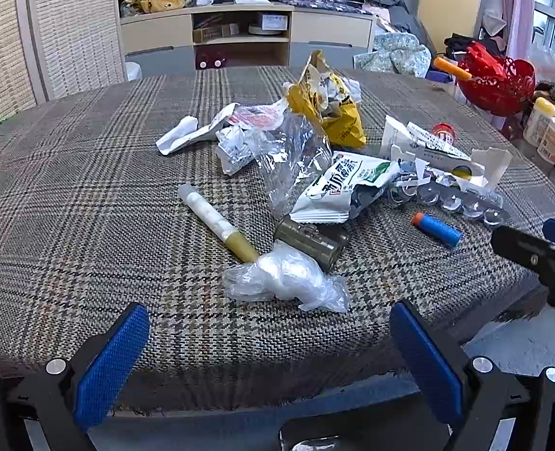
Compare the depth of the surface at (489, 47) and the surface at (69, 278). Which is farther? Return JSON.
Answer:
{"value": "surface at (489, 47)"}
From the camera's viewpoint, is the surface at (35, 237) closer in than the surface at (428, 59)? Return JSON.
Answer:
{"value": true}
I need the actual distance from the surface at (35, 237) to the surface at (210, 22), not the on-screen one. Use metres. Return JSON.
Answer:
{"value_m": 1.51}
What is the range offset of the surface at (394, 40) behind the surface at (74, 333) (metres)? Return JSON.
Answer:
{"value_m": 1.26}
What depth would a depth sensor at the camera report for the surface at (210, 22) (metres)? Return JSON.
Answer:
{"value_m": 1.25}
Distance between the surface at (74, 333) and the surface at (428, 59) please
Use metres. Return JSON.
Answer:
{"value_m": 1.79}
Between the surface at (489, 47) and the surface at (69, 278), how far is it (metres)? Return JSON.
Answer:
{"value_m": 2.18}
